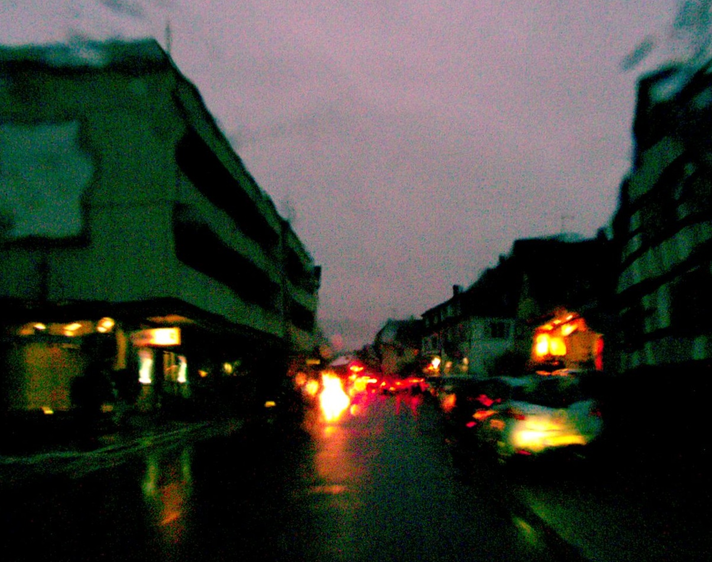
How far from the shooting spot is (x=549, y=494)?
22.1 ft

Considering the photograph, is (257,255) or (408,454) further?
(257,255)

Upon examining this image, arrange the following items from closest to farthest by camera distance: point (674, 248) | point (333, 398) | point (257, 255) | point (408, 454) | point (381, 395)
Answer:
point (408, 454)
point (674, 248)
point (257, 255)
point (381, 395)
point (333, 398)

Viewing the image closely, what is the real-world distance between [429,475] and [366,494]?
1.62m

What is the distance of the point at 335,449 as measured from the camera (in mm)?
11756

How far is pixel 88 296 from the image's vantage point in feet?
60.8

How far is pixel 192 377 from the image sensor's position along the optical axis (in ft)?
78.3

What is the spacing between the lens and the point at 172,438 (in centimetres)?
1364

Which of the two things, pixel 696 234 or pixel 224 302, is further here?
pixel 224 302

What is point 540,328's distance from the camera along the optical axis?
31715 mm

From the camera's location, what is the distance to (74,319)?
18.6m

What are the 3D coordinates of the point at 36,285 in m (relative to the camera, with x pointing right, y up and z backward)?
(-10.11, -0.21, -18.73)

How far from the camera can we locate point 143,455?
38.9 ft

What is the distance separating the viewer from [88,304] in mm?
18556

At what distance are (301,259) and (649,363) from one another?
29175 mm

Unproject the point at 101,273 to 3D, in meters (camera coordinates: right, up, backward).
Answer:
(-7.82, 0.18, -18.18)

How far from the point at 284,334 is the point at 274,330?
4990mm

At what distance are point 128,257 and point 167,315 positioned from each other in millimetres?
2156

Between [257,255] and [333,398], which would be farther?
[333,398]

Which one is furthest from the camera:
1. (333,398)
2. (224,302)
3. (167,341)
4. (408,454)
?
(333,398)

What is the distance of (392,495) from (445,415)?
662 inches

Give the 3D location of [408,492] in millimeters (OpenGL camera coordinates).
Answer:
(682, -2714, -7135)

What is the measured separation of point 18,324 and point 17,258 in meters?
2.04
